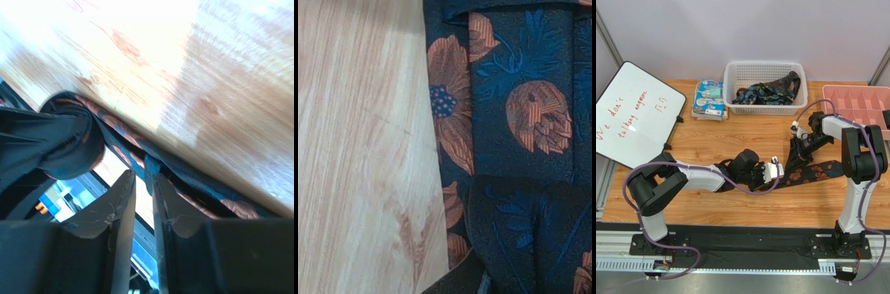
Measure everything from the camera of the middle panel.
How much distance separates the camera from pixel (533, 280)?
11.5 centimeters

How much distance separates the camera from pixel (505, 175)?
14.5 centimeters

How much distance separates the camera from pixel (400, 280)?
17.0 centimeters

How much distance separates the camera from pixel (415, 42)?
17.6 centimeters

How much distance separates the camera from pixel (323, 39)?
18.7 centimeters

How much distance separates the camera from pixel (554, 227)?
11.5 centimeters

